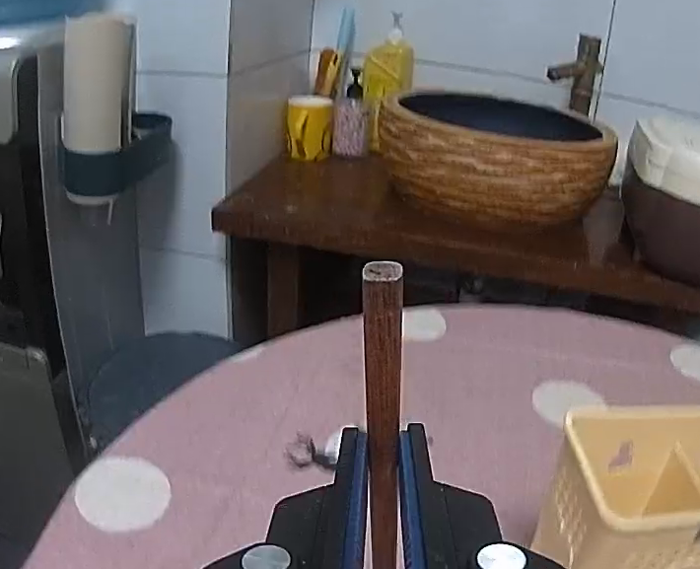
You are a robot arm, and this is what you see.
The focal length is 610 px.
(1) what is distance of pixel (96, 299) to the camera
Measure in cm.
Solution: 89.8 cm.
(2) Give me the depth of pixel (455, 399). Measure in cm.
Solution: 51.2 cm.
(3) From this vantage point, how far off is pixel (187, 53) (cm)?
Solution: 83.9 cm.
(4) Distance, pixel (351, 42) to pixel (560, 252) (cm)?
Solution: 62.3 cm.
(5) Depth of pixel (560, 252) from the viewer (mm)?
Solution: 813 mm.
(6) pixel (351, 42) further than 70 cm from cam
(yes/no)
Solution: Yes.
